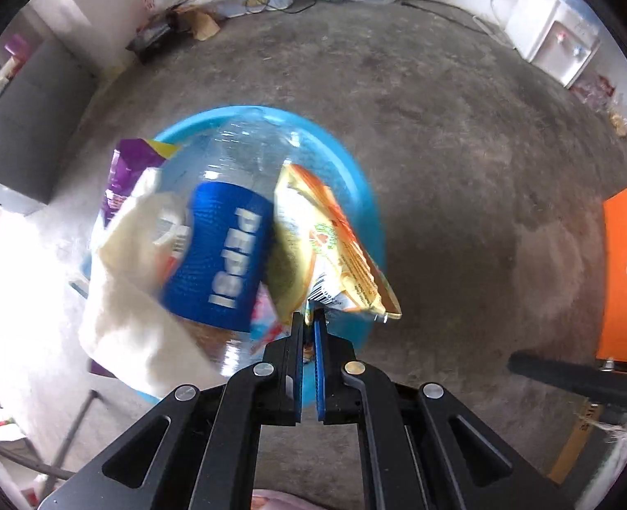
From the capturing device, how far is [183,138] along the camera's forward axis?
0.19m

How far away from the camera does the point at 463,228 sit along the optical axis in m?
0.37

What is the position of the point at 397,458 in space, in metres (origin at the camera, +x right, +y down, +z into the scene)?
(0.018, 0.043, 0.039)

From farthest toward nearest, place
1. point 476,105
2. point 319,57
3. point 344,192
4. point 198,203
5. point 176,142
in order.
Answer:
point 319,57 > point 476,105 > point 176,142 > point 344,192 > point 198,203

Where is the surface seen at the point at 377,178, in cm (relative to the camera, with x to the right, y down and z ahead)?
(10.5, -12.5, 39.3)

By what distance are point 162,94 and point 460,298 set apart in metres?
0.82

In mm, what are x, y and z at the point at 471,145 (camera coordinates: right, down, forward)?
(311, -214, 393)

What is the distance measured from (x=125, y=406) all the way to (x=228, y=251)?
0.55m

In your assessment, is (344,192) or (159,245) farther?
(344,192)

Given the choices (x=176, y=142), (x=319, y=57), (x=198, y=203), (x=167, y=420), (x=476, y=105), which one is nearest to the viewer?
(x=167, y=420)

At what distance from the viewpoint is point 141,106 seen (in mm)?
494

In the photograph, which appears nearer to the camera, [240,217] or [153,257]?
[153,257]

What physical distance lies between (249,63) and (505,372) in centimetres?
85.5

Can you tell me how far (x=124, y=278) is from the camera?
0.08 m

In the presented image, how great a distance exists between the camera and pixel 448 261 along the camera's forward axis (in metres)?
0.36

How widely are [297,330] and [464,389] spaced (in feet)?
1.29

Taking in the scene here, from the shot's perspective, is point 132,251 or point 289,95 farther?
point 289,95

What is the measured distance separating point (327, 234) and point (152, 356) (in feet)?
0.28

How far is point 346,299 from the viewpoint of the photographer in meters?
0.10

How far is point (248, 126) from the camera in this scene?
17.2cm

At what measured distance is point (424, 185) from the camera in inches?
15.14

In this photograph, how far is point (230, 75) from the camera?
1.551ft

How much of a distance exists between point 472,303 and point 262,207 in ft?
1.23
